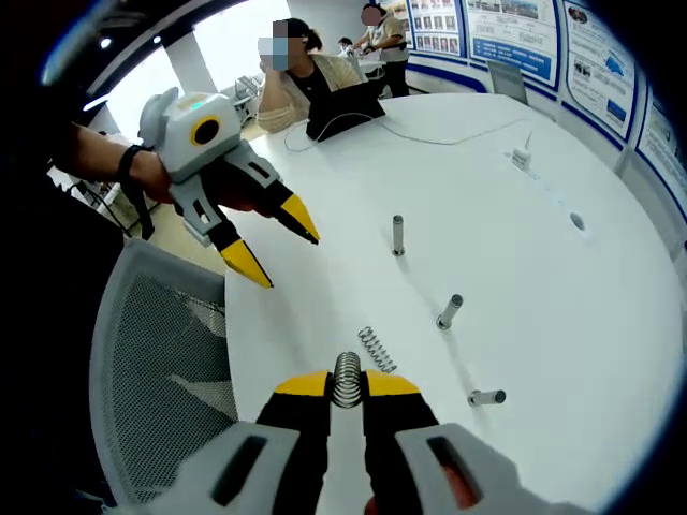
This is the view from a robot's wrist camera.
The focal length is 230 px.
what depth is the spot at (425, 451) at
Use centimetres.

4.5 centimetres

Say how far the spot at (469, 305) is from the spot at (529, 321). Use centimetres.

8.3 centimetres

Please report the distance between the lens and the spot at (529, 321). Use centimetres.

19.1 centimetres

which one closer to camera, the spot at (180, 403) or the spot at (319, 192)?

The spot at (180, 403)

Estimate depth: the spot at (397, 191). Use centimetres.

33.8 centimetres

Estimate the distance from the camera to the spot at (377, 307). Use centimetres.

24.2 centimetres

